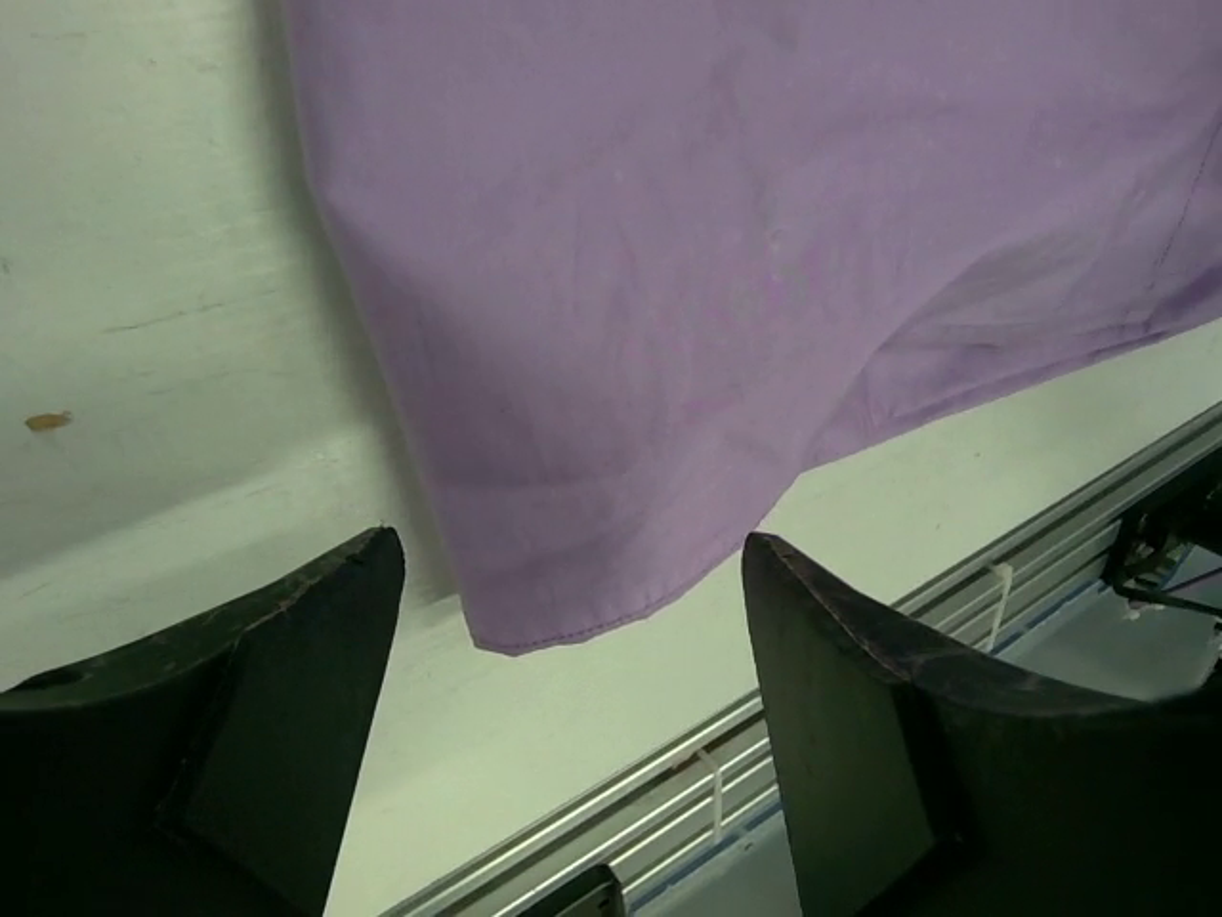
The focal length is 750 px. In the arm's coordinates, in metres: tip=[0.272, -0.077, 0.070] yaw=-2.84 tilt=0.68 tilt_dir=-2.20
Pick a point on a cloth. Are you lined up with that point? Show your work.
Cloth: pixel (875, 249)
Where the gripper would land if lowered vertically: (484, 467)
Error right in the picture ≈ 0.144 m
Error up in the picture ≈ 0.032 m
Picture right, in the arm's axes = (cos(yaw), sin(yaw)) = (cos(-2.84), sin(-2.84)) = (-0.955, -0.297)
Picture up, in the arm's axes = (-sin(yaw), cos(yaw)) = (0.297, -0.955)
Move = error right × picture right + error up × picture up = 0.144 × (-0.955, -0.297) + 0.032 × (0.297, -0.955) = (-0.128, -0.073) m
Target = tip + move = (0.272, -0.077) + (-0.128, -0.073) = (0.144, -0.150) m
Distance to move = √((-0.128)² + (-0.073)²) = 0.147 m
Lined up (within 0.02 m)? 0.147 ≥ 0.02, so no
